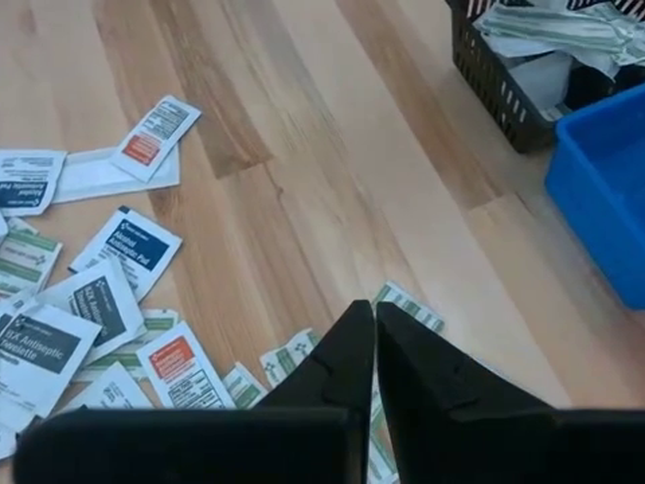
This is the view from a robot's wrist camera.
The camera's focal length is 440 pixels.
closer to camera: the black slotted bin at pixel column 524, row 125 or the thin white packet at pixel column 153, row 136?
The black slotted bin

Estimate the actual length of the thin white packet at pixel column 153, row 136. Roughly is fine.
About 6 centimetres

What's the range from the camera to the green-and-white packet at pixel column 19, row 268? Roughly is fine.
About 26 centimetres

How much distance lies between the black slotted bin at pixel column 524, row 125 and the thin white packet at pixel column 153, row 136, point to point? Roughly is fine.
About 23 centimetres

